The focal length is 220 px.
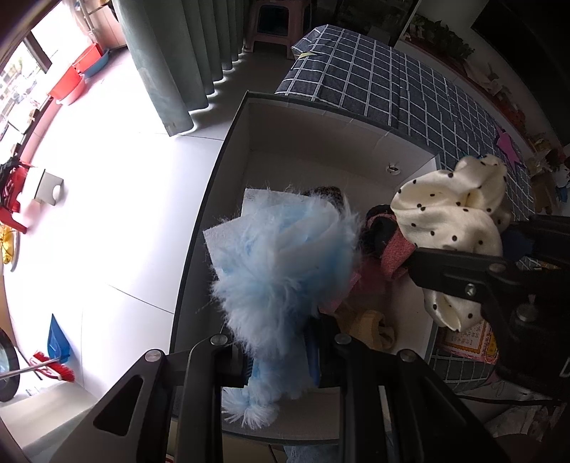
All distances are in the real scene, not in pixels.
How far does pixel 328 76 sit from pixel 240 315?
39.3 cm

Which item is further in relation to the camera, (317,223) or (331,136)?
(331,136)

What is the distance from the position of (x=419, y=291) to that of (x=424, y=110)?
0.364 meters

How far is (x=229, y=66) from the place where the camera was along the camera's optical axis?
2.915 feet

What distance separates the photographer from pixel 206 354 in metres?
0.067

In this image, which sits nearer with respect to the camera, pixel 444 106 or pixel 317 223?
pixel 317 223

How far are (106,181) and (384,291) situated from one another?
3.828 ft

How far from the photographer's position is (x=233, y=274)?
3.12 inches

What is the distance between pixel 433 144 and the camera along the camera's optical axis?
29.0cm

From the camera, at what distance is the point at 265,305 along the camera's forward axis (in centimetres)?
7.4

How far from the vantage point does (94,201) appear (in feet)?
2.519

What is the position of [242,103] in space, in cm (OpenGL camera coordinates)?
(-3.2, 12.1, -16.0)

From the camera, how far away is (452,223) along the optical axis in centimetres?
6.8

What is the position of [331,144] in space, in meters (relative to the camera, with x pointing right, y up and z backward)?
(0.057, 0.106, -0.216)

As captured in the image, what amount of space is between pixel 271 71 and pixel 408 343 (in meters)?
1.320

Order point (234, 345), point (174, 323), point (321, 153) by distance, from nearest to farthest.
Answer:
point (234, 345) → point (174, 323) → point (321, 153)

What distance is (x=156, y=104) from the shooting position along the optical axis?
62.2cm
